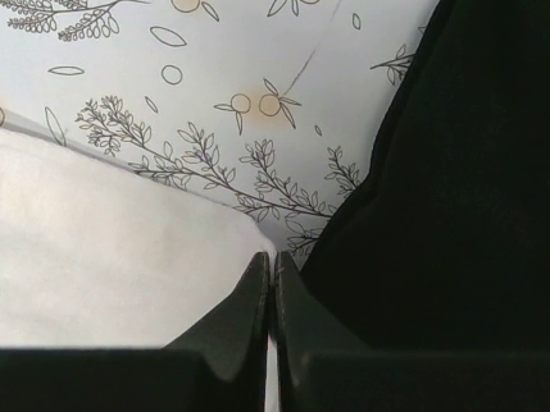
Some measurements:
Let me check the distance from the point at [414, 287] to the black t-shirt seen at [535, 142].
=> roughly 55mm
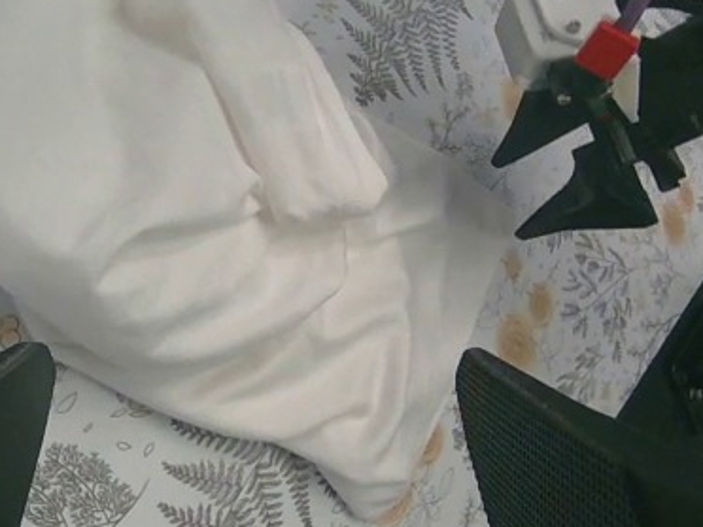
Let me check the distance from the shirt seen at [138, 172] to the point at [567, 503].
=> roughly 190mm
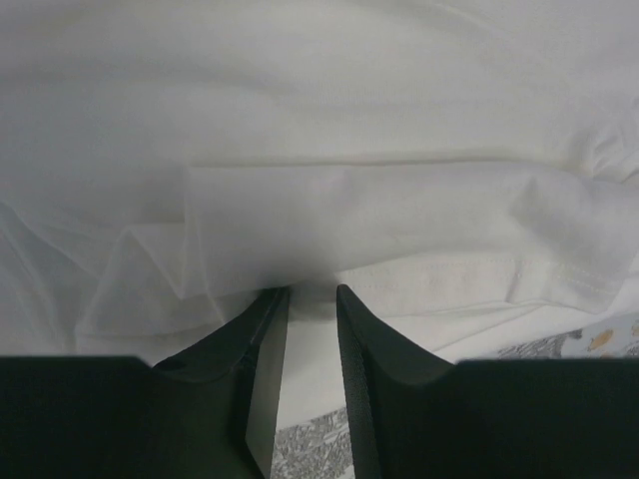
Let me check the distance from the point at [458, 145] to the white fabric seen at [349, 199].
=> roughly 46mm
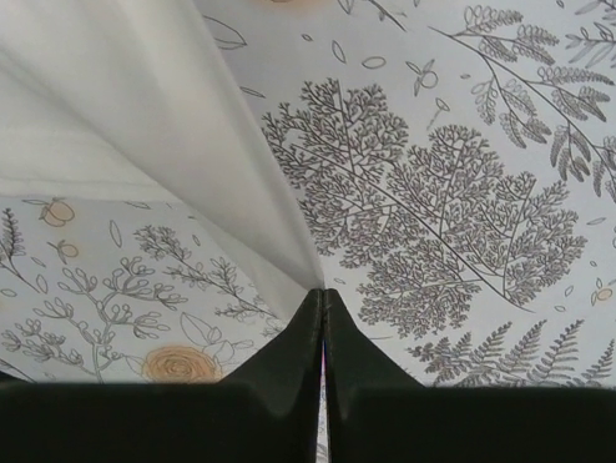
Let me check the distance from the point at [121, 142] to the point at [110, 396].
=> roughly 129mm
